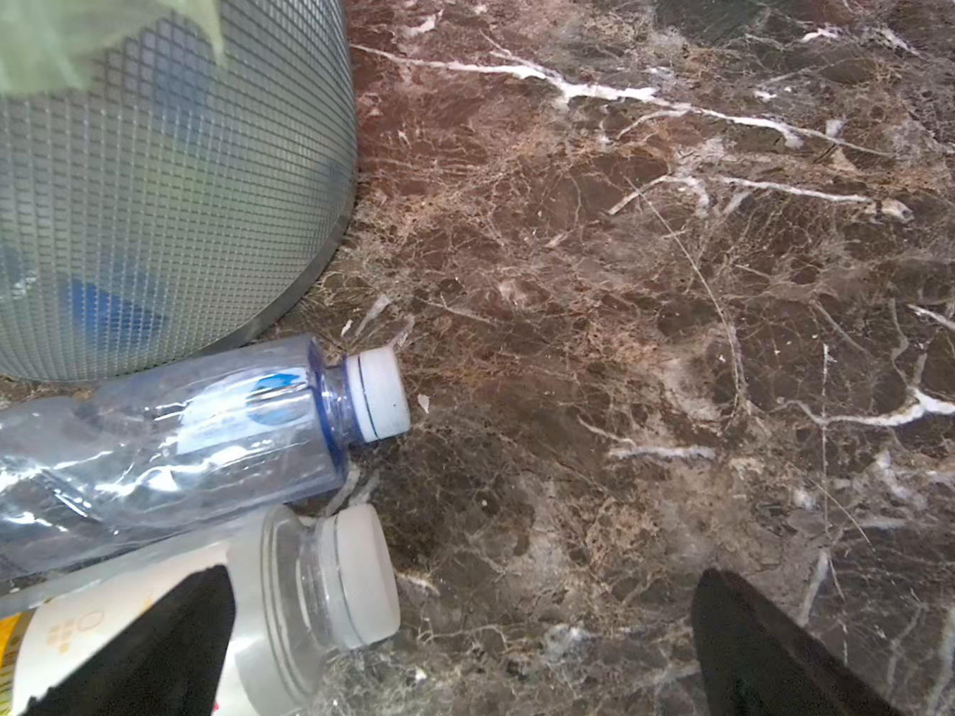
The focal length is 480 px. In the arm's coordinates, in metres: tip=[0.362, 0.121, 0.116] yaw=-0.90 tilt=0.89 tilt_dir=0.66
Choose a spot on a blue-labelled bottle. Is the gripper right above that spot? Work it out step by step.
Blue-labelled bottle: at (62, 481)
Spot straight below the gripper: (450, 577)
Error right in the picture ≈ -0.121 m
Error up in the picture ≈ 0.028 m
Picture right, in the arm's axes = (cos(yaw), sin(yaw)) = (cos(-0.90), sin(-0.90)) = (0.622, -0.783)
Picture up, in the arm's axes = (-sin(yaw), cos(yaw)) = (0.783, 0.622)
Move = error right × picture right + error up × picture up = -0.121 × (0.622, -0.783) + 0.028 × (0.783, 0.622) = (-0.053, 0.112) m
Target = tip + move = (0.362, 0.121) + (-0.053, 0.112) = (0.309, 0.233) m
Distance to move = √((-0.053)² + 0.112²) = 0.124 m
Lined up (within 0.02 m)? 0.124 ≥ 0.02, so no
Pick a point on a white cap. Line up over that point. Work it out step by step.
White cap: at (373, 369)
Spot straight below the gripper: (450, 577)
Error right in the picture ≈ -0.027 m
Error up in the picture ≈ 0.065 m
Picture right, in the arm's axes = (cos(yaw), sin(yaw)) = (cos(-0.90), sin(-0.90)) = (0.622, -0.783)
Picture up, in the arm's axes = (-sin(yaw), cos(yaw)) = (0.783, 0.622)
Move = error right × picture right + error up × picture up = -0.027 × (0.622, -0.783) + 0.065 × (0.783, 0.622) = (0.034, 0.062) m
Target = tip + move = (0.362, 0.121) + (0.034, 0.062) = (0.396, 0.183) m
Distance to move = √(0.034² + 0.062²) = 0.071 m
Lined up already (within 0.02 m)? 0.071 ≥ 0.02, so no
